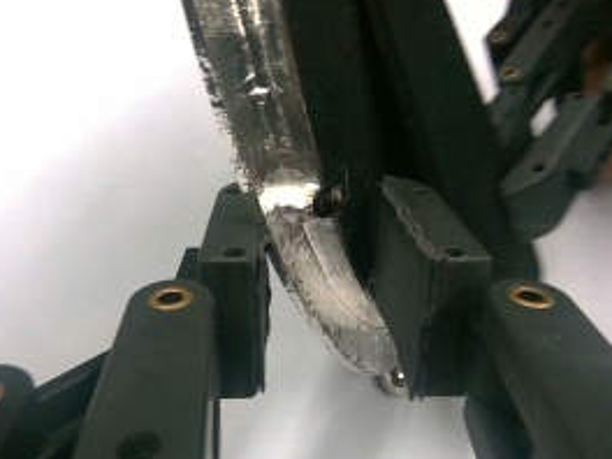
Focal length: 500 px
**Question:** How much deeper does pixel (140, 214) sit in the image than pixel (538, 369), in centimetres? Just the number.
**Answer:** 12.4

**Question:** In three-dimensional space, how far apart are pixel (19, 56) and pixel (140, 214), in centimetres? Just the number.
**Answer:** 11.6

**Question:** Okay, pixel (135, 395) versus pixel (339, 390): which one's closer to the camera?
**Answer:** pixel (135, 395)

**Question:** How far from the camera would you say pixel (527, 175) is, in centimetres? Just the number.
**Answer:** 14.4

**Question:** What distance separates pixel (19, 56) from the camera, in centimetres? Just the number.
**Answer:** 23.4

**Question:** Along the viewing direction, how far away is pixel (59, 455), in centimetres? Just the number.
**Answer:** 6.0

**Question:** How far apart are pixel (527, 175) and pixel (135, 395) in real space, point to point, in centimetres? Just the number.
**Answer:** 12.5

